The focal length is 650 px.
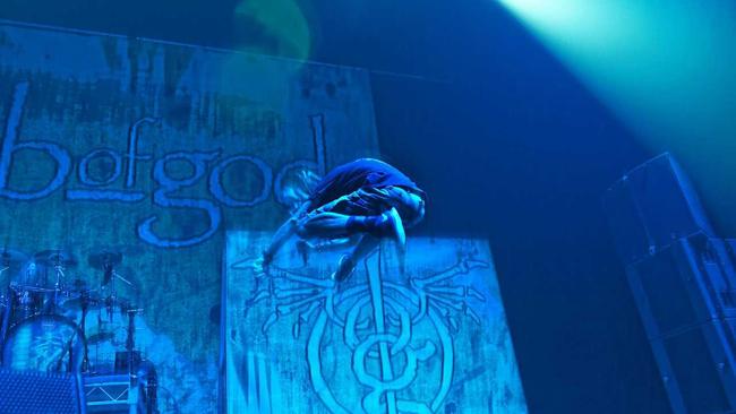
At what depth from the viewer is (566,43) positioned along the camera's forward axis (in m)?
7.86

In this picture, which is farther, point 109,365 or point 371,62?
point 371,62

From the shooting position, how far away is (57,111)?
736 cm

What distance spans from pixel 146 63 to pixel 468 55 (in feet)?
13.2

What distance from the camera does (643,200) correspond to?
7836 mm

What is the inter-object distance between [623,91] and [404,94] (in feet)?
9.03

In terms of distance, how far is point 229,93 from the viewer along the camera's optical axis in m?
8.12

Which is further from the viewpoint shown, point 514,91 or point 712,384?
point 514,91

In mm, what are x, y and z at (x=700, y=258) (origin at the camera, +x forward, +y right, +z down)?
(7258, 3685, 571)

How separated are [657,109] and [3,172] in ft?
24.5

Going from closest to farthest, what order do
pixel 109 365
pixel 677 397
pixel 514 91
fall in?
pixel 109 365, pixel 677 397, pixel 514 91

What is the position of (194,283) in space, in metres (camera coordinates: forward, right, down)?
(6.85, -1.82, 0.80)

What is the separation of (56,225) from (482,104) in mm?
5475

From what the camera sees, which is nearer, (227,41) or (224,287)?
(224,287)

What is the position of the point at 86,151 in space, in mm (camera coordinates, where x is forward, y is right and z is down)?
(7309, -3142, -626)

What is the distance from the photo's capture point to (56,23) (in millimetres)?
7820

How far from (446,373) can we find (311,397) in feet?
4.81

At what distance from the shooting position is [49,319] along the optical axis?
6168mm

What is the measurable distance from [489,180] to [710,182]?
102 inches

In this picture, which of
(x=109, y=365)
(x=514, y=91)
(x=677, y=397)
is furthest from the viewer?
(x=514, y=91)

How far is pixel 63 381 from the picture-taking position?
3.77 metres

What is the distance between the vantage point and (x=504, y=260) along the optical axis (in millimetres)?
8031

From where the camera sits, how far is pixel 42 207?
22.3 feet
